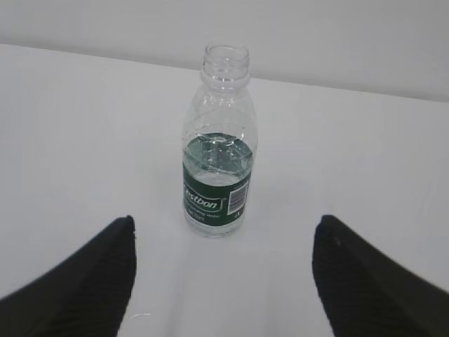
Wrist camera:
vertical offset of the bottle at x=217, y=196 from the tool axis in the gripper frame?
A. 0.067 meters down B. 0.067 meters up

A. 0.067 meters down

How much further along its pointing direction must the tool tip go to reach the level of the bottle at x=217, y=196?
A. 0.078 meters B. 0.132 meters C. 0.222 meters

B. 0.132 meters

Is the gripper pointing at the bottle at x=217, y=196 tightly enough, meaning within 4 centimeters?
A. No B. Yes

A. No

